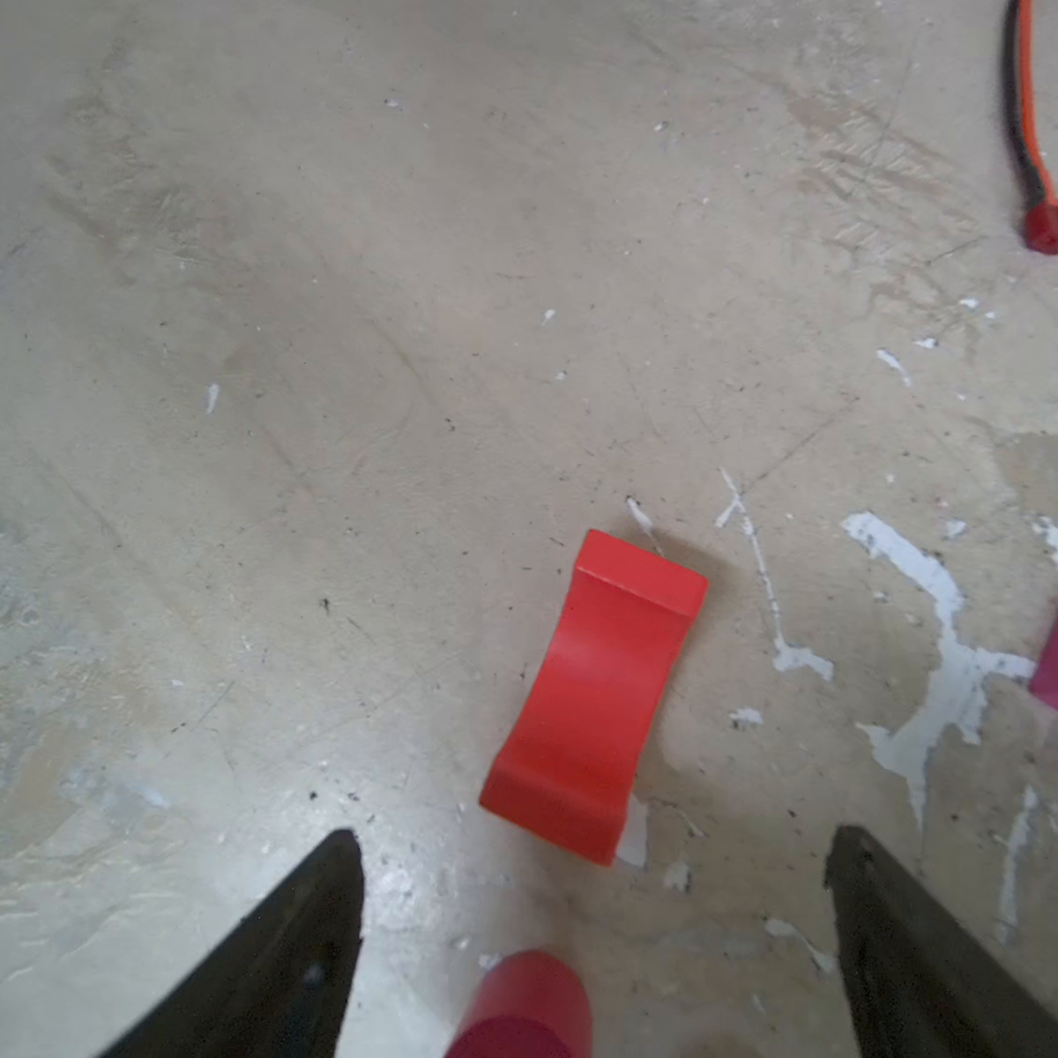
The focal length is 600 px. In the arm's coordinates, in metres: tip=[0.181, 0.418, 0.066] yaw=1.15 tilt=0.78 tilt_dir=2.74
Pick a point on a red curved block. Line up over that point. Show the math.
Red curved block: pixel (597, 697)
Where the gripper would land: (590, 835)
Error right in the picture ≈ 0.002 m
Error up in the picture ≈ 0.026 m
Picture right, in the arm's axes = (cos(yaw), sin(yaw)) = (cos(1.15), sin(1.15)) = (0.408, 0.913)
Picture up, in the arm's axes = (-sin(yaw), cos(yaw)) = (-0.913, 0.408)
Move = error right × picture right + error up × picture up = 0.002 × (0.408, 0.913) + 0.026 × (-0.913, 0.408) = (-0.023, 0.012) m
New position = tip + move = (0.181, 0.418) + (-0.023, 0.012) = (0.158, 0.430) m
Distance to move = √((-0.023)² + 0.012²) = 0.026 m
Lined up before the move (within 0.02 m)? 0.026 ≥ 0.02, so no
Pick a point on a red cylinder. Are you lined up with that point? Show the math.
Red cylinder: pixel (524, 1003)
Where the gripper would land: (590, 835)
Error right in the picture ≈ -0.013 m
Error up in the picture ≈ -0.030 m
Picture right, in the arm's axes = (cos(yaw), sin(yaw)) = (cos(1.15), sin(1.15)) = (0.408, 0.913)
Picture up, in the arm's axes = (-sin(yaw), cos(yaw)) = (-0.913, 0.408)
Move = error right × picture right + error up × picture up = -0.013 × (0.408, 0.913) + (-0.030) × (-0.913, 0.408) = (0.022, -0.024) m
New position = tip + move = (0.181, 0.418) + (0.022, -0.024) = (0.203, 0.394) m
Distance to move = √(0.022² + (-0.024)²) = 0.033 m
Lined up (within 0.02 m)? 0.033 ≥ 0.02, so no
